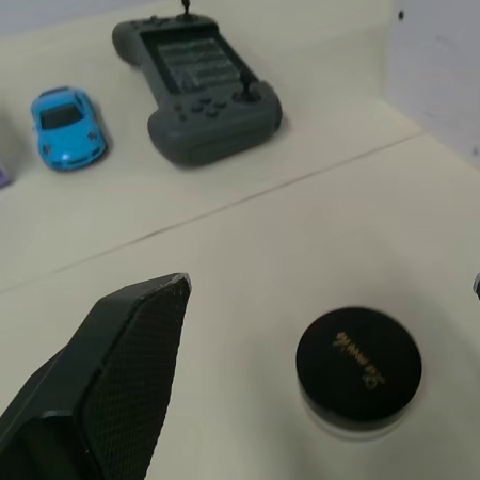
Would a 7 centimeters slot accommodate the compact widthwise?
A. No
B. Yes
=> B.
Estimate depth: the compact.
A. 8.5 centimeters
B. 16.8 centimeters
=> B.
